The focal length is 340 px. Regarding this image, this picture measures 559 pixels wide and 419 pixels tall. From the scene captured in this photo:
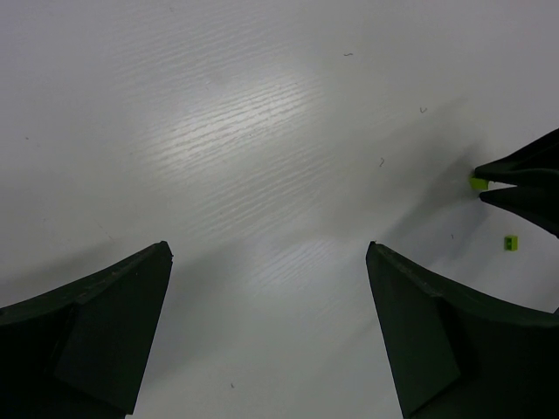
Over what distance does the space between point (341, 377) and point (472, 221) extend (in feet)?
0.66

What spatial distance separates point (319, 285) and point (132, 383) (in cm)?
16.8

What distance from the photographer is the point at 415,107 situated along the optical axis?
0.29 m

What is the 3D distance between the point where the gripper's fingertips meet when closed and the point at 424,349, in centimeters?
7.5

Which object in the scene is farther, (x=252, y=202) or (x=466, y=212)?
(x=466, y=212)

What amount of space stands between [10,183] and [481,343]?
0.681 feet

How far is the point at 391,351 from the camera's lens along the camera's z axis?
4.72 inches

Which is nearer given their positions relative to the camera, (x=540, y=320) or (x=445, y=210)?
(x=540, y=320)

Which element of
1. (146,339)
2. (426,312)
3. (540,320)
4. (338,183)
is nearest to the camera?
(540,320)

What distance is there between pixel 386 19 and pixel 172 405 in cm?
32.2

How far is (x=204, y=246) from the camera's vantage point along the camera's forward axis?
218 millimetres

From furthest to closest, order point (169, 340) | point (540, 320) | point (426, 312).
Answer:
1. point (169, 340)
2. point (426, 312)
3. point (540, 320)

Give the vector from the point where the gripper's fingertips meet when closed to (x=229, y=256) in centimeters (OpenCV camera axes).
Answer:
(-2.9, 1.2, 7.7)

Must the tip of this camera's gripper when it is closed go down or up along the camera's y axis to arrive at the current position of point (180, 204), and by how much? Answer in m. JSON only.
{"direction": "up", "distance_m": 0.022}

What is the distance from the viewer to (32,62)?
17.0cm

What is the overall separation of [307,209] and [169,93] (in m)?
0.12

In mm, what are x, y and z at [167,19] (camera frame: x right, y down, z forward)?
(-67, -111, 197)

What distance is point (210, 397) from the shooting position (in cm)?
22.7

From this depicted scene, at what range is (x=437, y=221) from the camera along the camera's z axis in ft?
1.04

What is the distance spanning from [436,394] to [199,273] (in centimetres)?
16.1

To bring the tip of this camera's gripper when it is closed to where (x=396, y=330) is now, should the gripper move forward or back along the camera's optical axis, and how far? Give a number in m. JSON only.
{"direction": "back", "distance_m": 0.035}

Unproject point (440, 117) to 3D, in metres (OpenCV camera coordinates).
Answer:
(0.143, -0.084, 0.309)

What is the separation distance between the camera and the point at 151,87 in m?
0.20

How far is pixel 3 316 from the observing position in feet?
0.24

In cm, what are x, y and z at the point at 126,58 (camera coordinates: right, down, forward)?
(-8.7, -8.5, 18.9)

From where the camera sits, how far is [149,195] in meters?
0.20

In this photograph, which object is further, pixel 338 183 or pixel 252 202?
pixel 338 183
